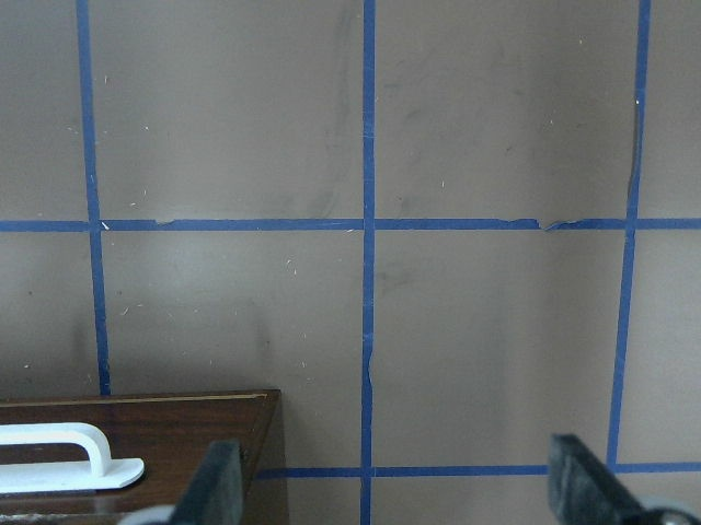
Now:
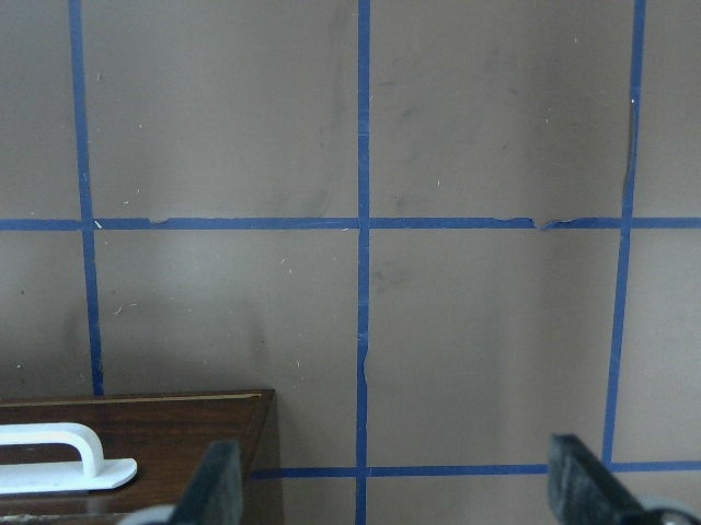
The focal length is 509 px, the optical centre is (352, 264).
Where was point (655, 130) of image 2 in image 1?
[660, 131]
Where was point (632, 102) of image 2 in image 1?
[637, 103]
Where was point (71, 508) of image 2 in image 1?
[79, 507]
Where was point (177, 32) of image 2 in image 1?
[184, 34]
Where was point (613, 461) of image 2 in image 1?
[619, 461]
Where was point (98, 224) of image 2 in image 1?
[105, 226]
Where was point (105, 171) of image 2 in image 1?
[112, 172]
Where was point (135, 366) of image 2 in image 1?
[141, 367]
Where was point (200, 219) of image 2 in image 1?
[207, 220]
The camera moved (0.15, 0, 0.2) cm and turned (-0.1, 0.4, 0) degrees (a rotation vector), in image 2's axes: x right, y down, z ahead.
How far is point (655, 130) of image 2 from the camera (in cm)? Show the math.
Same point in image 1: (660, 131)
Lens distortion: small
Without the rotation = (660, 131) rotated by (0.1, -0.4, 0) degrees = (655, 131)
Disparity in y = 131 - 130 = 1 px, too small to triangulate
Estimated depth ≈ 44.6 cm
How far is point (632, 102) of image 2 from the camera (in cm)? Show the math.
Same point in image 1: (637, 103)
Lens distortion: small
Without the rotation = (637, 103) rotated by (0.1, -0.4, 0) degrees = (633, 103)
Disparity in x = 633 - 632 = 1 px, too small to triangulate
Estimated depth ≈ 44.2 cm
